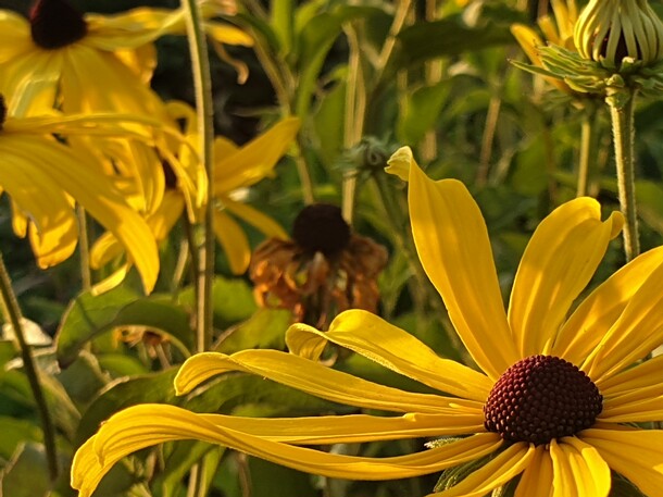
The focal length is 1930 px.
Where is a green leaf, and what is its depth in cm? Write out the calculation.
Location: (119, 315)
Edges: (60, 325), (187, 312)
Size in the image = sqrt((187 - 60)**2 + (325 - 312)**2) = 128 px
Actual size ~ 2.2 cm
Distance from the camera = focal length * actual size / size in the image = 1930 * 2.2 / 128 = 33.2 cm
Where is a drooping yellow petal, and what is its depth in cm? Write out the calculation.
Location: (235, 437)
Edges: (88, 440), (496, 447)
Size in the image = sqrt((496 - 88)**2 + (447 - 440)**2) = 408 px
Actual size ~ 4.9 cm
Distance from the camera = focal length * actual size / size in the image = 1930 * 4.9 / 408 = 23.2 cm
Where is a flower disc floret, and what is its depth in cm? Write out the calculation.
Location: (541, 401)
Edges: (483, 410), (599, 392)
Size in the image = sqrt((599 - 483)**2 + (410 - 392)**2) = 117 px
Actual size ~ 1.5 cm
Distance from the camera = focal length * actual size / size in the image = 1930 * 1.5 / 117 = 24.7 cm
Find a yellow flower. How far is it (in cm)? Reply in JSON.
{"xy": [593, 410], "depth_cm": 24.8}
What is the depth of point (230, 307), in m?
0.40
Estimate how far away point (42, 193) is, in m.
0.32
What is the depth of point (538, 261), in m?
0.27
